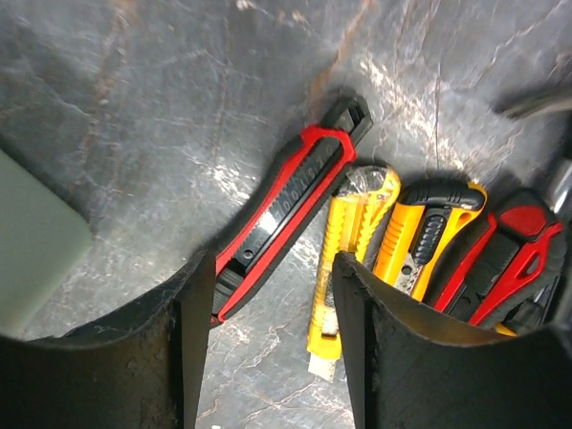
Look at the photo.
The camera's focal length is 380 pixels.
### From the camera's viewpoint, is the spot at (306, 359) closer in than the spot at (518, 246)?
Nope.

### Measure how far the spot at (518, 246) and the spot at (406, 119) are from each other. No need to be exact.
That's roughly 80 mm.

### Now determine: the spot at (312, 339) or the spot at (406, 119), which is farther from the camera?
The more distant is the spot at (312, 339).

